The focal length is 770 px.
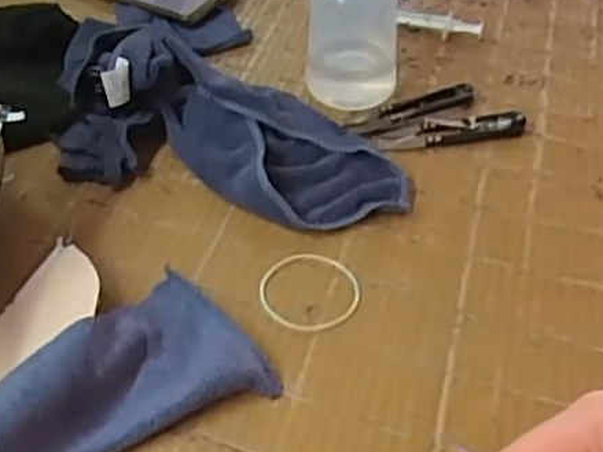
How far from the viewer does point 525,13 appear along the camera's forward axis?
646mm

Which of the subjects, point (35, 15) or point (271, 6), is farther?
point (271, 6)

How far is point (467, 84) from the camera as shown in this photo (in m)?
0.577

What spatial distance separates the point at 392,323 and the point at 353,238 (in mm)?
64

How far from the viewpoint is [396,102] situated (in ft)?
1.863

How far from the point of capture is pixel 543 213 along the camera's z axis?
1.626ft

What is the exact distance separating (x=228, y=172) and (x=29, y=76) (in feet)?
0.642

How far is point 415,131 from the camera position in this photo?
0.545 meters

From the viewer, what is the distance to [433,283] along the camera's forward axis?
1.526ft

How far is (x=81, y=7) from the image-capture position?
0.675 metres

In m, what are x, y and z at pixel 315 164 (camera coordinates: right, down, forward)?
(0.008, -0.042, 0.519)

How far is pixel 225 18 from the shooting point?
0.642m

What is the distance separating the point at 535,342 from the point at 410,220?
0.341 ft

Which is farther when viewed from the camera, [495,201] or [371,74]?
[371,74]

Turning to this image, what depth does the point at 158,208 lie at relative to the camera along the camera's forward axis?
0.497 meters

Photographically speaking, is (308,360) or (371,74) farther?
(371,74)

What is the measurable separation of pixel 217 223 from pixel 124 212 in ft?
0.203

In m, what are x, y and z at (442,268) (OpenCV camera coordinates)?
(0.081, 0.023, 0.473)

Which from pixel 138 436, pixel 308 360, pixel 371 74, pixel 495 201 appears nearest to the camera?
pixel 138 436

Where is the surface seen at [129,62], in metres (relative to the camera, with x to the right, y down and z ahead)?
(-0.119, -0.113, 0.518)

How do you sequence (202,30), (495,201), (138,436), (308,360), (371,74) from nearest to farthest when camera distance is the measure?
(138,436)
(308,360)
(495,201)
(371,74)
(202,30)

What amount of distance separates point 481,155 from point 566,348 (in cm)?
15.2

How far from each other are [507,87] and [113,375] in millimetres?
353
